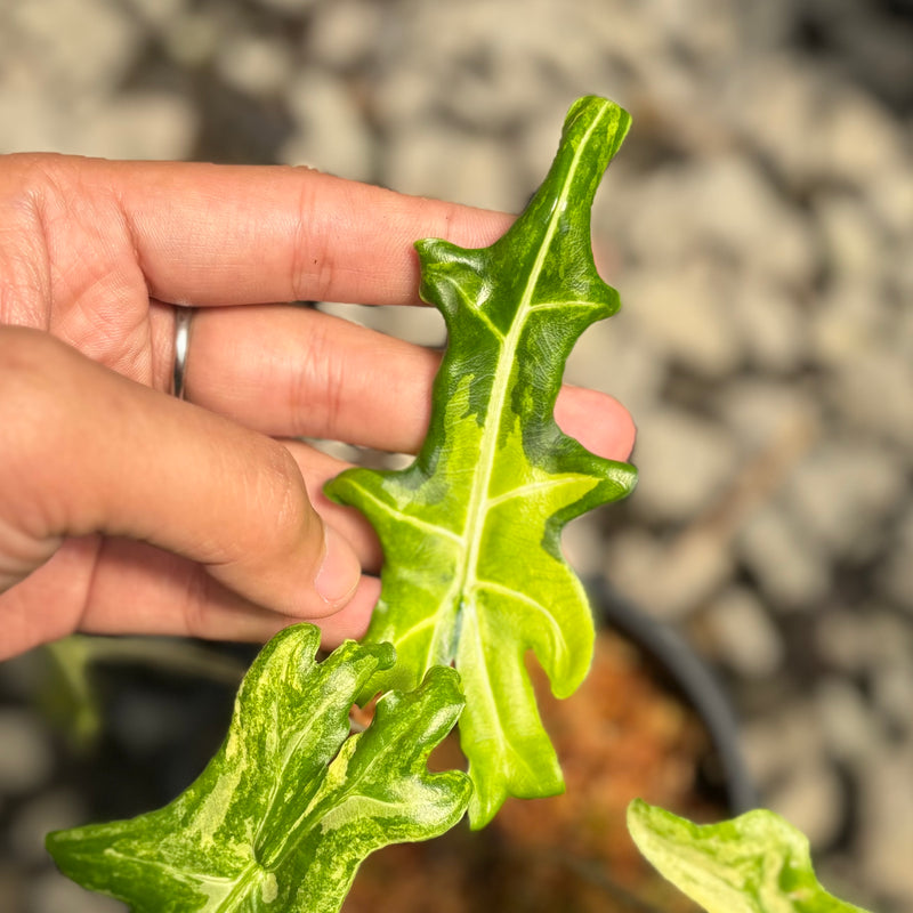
> camera to the green leaf at (503,474) distance pls
Give it in meters.
0.301m
> From where the camera sits, does the silver ring at (180,350) lie nearer than the spot at pixel (403,40)? Return a boolean.
true
> Please compare the spot at pixel (745,333) and the spot at pixel (96,235) and say which is nearer to the camera.
the spot at pixel (96,235)
> is the spot at pixel (140,219) closer than 0.6m to the camera
Return a boolean.
true
> Next, the distance between the green leaf at (503,474) and the silver ring at (180,350). Give it in meters.
0.084m
